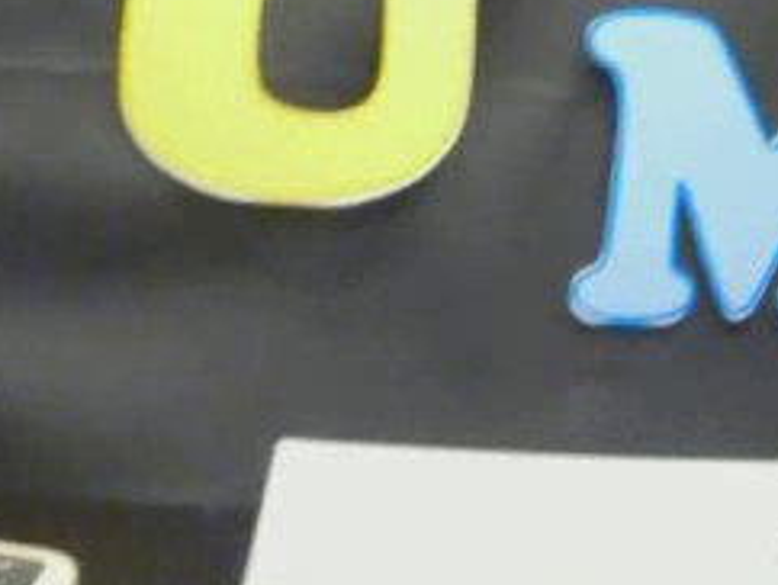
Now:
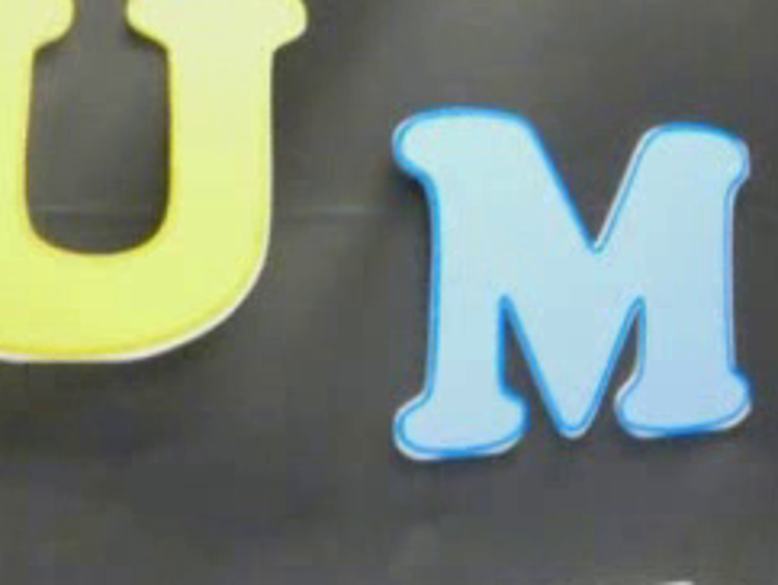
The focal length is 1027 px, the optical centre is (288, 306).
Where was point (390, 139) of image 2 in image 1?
[585, 33]
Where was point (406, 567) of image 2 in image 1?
[571, 417]
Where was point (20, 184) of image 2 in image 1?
[252, 52]
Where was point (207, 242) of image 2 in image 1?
[412, 109]
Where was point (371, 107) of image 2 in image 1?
[569, 3]
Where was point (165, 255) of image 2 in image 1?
[375, 117]
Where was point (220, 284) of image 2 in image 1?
[422, 145]
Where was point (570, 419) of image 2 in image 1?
[735, 303]
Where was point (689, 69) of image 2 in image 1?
out of view
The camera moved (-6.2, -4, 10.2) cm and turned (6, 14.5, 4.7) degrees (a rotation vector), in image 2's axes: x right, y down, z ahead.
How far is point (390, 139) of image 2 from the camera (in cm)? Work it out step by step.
In image 1: (585, 33)
Lens distortion: too large to triangulate
Depth by eye ≈ 81.6 cm
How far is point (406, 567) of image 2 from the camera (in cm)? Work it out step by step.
In image 1: (571, 417)
Lens distortion: too large to triangulate
Depth by eye ≈ 80.0 cm
